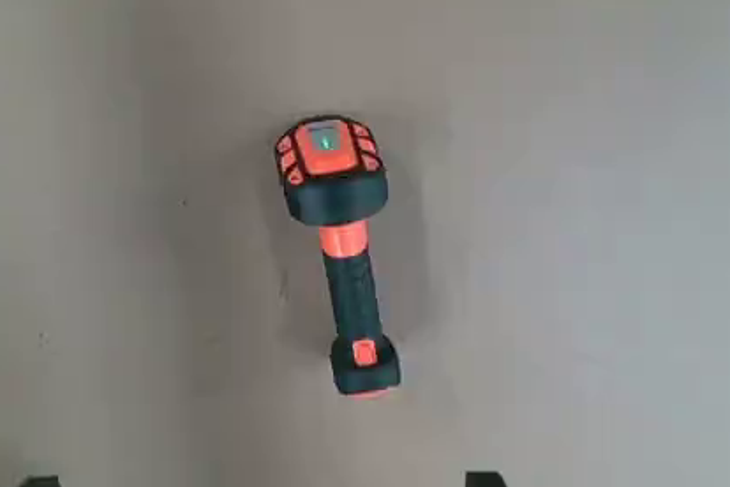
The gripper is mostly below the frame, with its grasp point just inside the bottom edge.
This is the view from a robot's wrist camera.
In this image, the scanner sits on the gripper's right.
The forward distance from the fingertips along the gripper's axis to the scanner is 30 centimeters.
